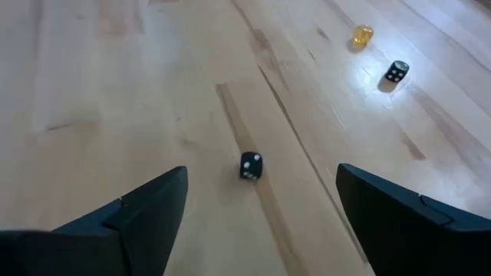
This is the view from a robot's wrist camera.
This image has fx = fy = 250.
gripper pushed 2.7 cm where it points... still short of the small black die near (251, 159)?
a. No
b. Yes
b
